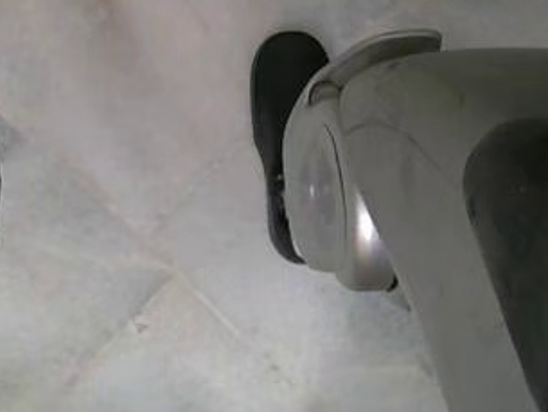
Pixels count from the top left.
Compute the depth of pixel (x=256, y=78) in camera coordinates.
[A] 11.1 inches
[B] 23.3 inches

[B] 23.3 inches

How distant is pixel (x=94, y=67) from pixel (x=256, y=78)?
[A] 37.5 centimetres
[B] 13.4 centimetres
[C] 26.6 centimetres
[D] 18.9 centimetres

[B] 13.4 centimetres

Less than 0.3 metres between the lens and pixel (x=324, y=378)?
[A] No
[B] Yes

[A] No

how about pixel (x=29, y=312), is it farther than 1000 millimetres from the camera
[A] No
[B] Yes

[A] No

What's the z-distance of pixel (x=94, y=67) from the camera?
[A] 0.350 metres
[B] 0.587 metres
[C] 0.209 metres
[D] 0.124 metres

[B] 0.587 metres

